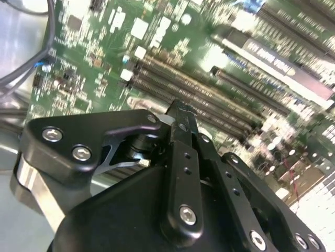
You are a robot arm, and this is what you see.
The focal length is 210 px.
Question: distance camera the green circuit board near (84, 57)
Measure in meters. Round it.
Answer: around 0.20 m

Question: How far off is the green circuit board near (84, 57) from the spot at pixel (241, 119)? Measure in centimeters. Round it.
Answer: around 17 cm

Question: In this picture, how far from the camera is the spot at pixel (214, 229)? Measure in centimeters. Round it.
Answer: around 7 cm

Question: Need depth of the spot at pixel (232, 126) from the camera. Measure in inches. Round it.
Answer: around 9 in

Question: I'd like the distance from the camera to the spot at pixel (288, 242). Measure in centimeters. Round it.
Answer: around 8 cm

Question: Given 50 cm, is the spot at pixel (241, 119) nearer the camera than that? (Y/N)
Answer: Y

